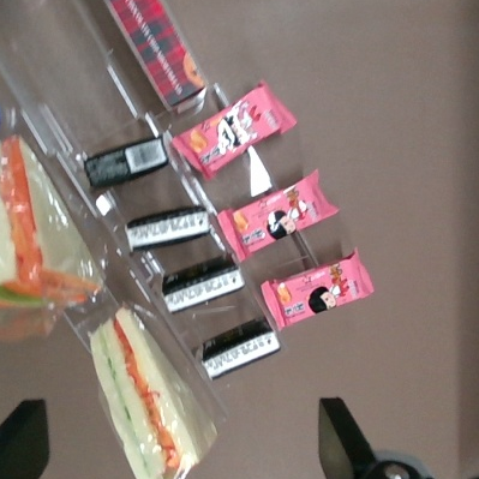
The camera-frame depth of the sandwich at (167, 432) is 13.3 in.
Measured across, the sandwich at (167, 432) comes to 2.5 in.
